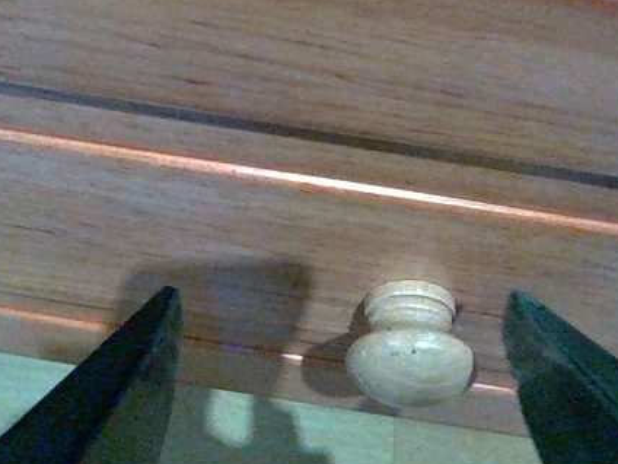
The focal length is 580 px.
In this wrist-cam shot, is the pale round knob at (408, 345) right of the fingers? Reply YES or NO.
YES.
